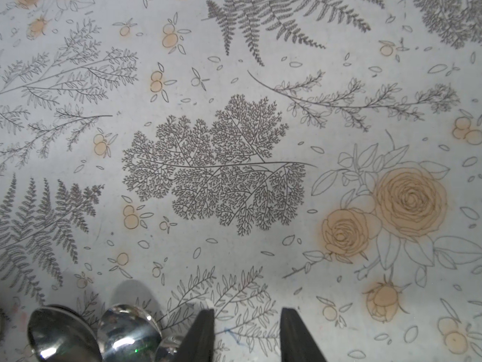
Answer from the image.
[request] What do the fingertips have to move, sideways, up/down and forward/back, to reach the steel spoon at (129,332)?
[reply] Left: 0.069 m; down: 0.044 m; forward: 0.024 m.
